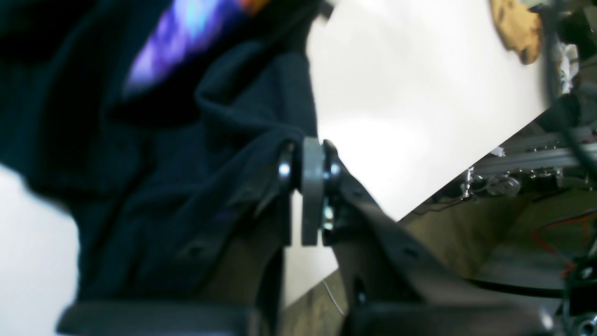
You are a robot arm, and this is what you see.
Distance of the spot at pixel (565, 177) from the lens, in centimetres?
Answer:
69.3 cm.
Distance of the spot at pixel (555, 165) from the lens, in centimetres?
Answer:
70.8 cm.
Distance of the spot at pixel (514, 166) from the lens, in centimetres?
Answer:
76.4 cm.
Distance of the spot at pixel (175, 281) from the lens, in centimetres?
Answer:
5.3 cm.
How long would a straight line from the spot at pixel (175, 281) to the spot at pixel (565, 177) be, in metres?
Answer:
0.992 m.
